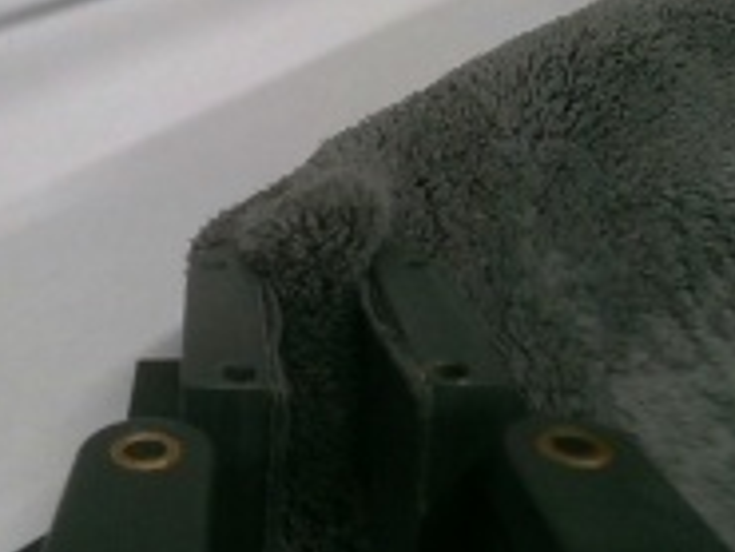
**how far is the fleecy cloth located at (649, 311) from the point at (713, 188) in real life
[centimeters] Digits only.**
2.6

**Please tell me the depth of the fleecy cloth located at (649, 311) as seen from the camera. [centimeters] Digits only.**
16.1

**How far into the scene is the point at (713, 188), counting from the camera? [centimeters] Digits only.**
16.7

